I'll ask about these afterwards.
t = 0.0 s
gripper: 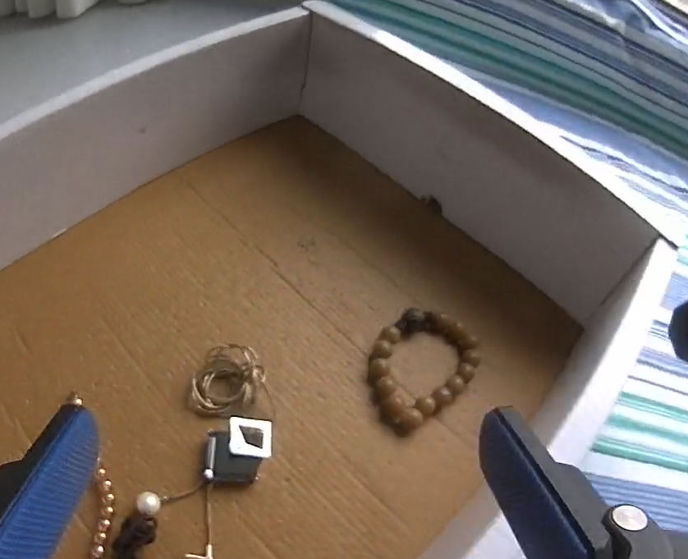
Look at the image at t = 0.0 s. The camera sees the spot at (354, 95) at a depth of 36 cm.
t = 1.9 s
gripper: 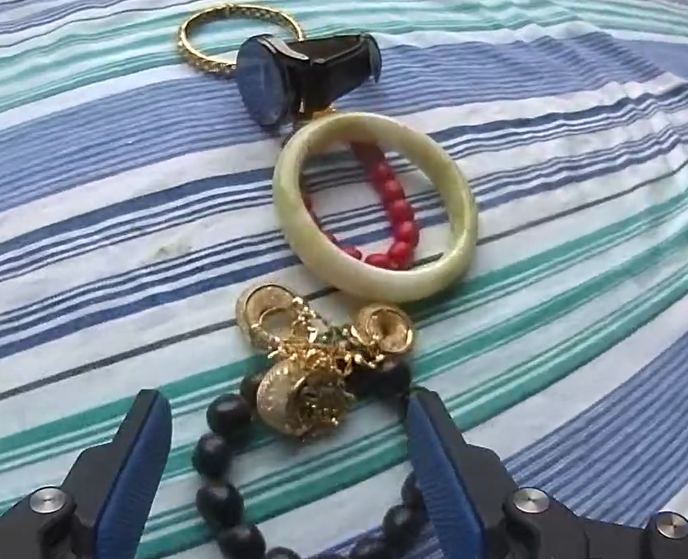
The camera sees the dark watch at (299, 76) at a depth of 18 cm.
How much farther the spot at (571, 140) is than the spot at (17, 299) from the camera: 10 cm.
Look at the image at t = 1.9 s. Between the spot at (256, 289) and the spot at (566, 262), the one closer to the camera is the spot at (256, 289).
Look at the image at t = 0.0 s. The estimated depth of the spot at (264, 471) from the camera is 24 cm.
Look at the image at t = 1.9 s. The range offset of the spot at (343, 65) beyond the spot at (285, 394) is 6 cm.
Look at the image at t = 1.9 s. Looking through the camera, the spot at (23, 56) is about 21 cm away.
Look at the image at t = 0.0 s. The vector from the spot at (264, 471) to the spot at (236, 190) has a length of 20 cm.
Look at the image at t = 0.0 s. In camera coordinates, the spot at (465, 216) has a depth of 35 cm.
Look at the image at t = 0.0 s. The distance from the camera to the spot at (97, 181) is 30 cm.
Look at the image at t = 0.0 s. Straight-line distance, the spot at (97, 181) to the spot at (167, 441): 18 cm.
